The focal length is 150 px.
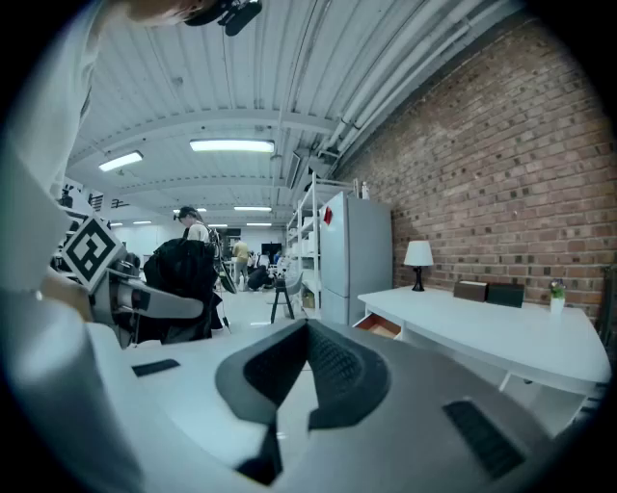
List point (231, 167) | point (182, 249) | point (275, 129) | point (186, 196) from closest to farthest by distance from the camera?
point (182, 249) < point (275, 129) < point (231, 167) < point (186, 196)

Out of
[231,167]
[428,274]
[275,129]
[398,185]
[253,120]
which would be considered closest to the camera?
[428,274]

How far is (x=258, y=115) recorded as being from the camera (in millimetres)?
1474

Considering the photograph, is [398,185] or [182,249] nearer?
[182,249]

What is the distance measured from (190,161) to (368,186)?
345.7 cm

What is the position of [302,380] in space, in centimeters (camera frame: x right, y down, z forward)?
(-6.4, 113.5, 96.1)

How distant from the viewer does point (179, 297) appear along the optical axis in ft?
0.43

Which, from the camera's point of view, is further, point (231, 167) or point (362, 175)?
point (231, 167)

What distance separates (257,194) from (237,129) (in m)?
2.40

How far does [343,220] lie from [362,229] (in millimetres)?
188

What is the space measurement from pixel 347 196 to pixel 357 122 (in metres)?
1.14

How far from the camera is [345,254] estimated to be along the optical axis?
1.10 m

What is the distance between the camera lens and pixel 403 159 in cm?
114.0

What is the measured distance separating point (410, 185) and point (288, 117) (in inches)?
69.06

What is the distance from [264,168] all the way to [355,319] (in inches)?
131.64

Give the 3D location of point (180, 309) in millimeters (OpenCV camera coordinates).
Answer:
(-146, 71, 124)

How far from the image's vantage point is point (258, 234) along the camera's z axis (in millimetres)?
4397

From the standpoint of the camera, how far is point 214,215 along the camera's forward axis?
426.8 centimetres

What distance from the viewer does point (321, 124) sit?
171.2cm

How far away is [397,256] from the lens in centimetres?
127.8

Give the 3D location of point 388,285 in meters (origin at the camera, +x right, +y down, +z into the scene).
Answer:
(0.744, 0.367, 1.239)

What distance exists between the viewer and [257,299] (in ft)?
10.21

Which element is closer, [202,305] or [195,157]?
[202,305]
